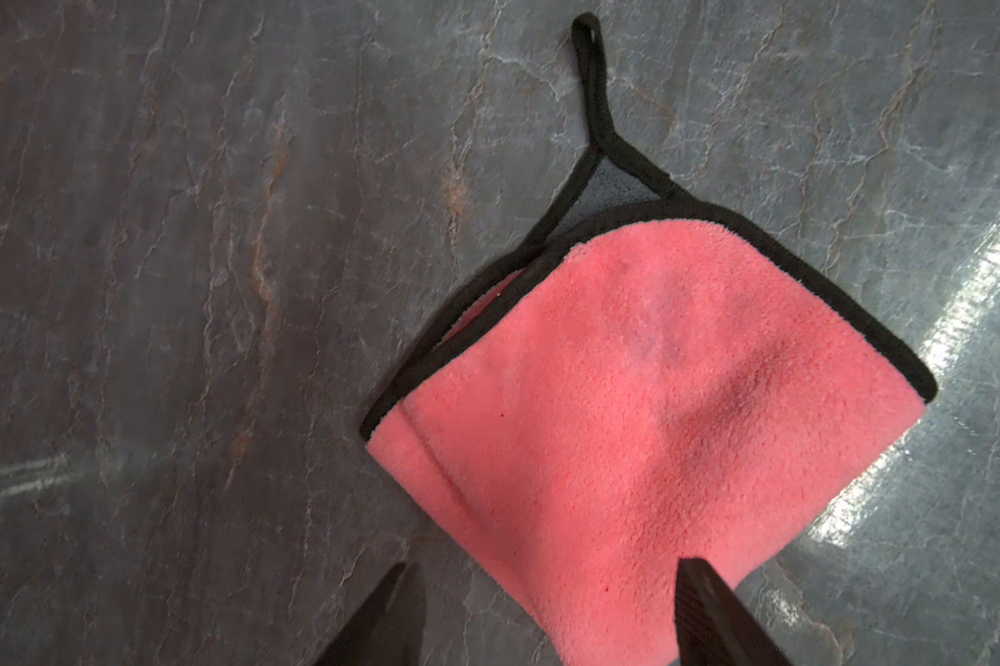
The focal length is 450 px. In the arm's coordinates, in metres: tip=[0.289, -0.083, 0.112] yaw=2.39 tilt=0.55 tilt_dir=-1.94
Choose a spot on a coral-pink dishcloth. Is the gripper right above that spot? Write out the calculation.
Coral-pink dishcloth: pixel (644, 427)
Spot straight below the gripper: (598, 470)
Error right in the picture ≈ 0.017 m
Error up in the picture ≈ 0.015 m
Picture right, in the arm's axes = (cos(yaw), sin(yaw)) = (cos(2.39), sin(2.39)) = (-0.731, 0.683)
Picture up, in the arm's axes = (-sin(yaw), cos(yaw)) = (-0.683, -0.731)
Move = error right × picture right + error up × picture up = 0.017 × (-0.731, 0.683) + 0.015 × (-0.683, -0.731) = (-0.023, 0.001) m
New position = tip + move = (0.289, -0.083) + (-0.023, 0.001) = (0.266, -0.082) m
Length of the move = √((-0.023)² + 0.001²) = 0.023 m
Lined up (within 0.02 m)? 0.023 ≥ 0.02, so no
